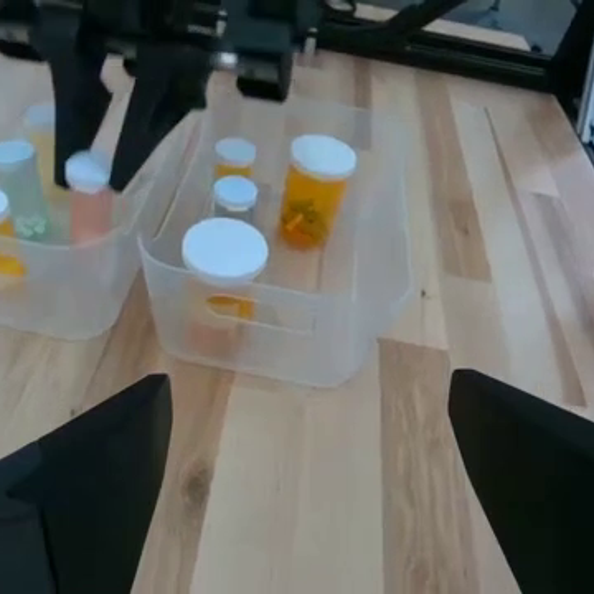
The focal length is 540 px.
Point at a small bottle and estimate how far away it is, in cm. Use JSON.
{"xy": [322, 170], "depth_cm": 34.6}
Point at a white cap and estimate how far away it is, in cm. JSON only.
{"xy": [223, 246], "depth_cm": 28.0}
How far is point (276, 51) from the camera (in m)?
0.265
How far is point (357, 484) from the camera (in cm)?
27.7
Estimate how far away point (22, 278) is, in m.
0.272
